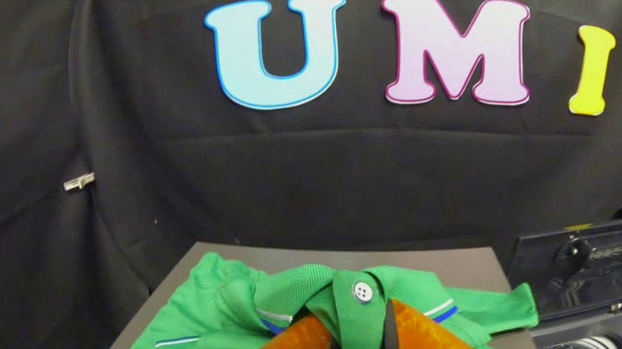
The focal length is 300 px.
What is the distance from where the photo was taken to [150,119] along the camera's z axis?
77.0 centimetres

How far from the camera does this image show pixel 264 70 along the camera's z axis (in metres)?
0.67

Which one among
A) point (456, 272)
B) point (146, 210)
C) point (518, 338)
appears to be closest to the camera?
point (518, 338)

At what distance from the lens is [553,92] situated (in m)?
0.57

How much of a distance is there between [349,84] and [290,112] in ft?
0.52

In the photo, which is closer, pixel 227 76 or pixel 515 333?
pixel 515 333

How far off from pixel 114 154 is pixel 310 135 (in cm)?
63.4

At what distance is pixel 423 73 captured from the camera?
0.63 metres

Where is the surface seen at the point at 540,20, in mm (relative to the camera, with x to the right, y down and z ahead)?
(542, -459, 503)

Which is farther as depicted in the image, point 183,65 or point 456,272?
point 183,65

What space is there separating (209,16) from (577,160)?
1.09m

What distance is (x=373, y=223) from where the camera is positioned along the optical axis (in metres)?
0.81

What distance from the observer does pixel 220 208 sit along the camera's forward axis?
33.95 inches

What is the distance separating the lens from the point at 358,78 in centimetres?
66.0

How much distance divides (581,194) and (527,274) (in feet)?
2.11

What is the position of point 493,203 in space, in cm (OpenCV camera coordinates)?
(49.9, 9.0, 72.8)

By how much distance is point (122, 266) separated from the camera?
913 mm
